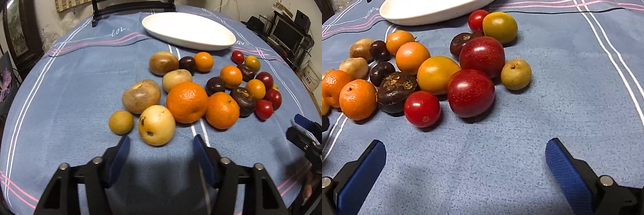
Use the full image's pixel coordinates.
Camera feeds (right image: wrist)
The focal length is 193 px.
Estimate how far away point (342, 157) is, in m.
0.151
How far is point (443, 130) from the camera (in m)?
0.153
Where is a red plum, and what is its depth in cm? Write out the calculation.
Position in the image: (470, 93)
Endpoints: (471, 69), (471, 118)
Span in pixels = 118 - 69 = 49 px
Physical span ≈ 3.6 cm
Distance = focal length * physical span / span in pixels = 193 * 3.6 / 49 = 14.2 cm
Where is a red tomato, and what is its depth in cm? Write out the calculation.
Position in the image: (422, 108)
Endpoints: (409, 95), (437, 123)
Span in pixels = sqrt((437 - 409)^2 + (123 - 95)^2) = 40 px
Physical span ≈ 3.2 cm
Distance = focal length * physical span / span in pixels = 193 * 3.2 / 40 = 15.4 cm
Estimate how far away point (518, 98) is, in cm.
16.0
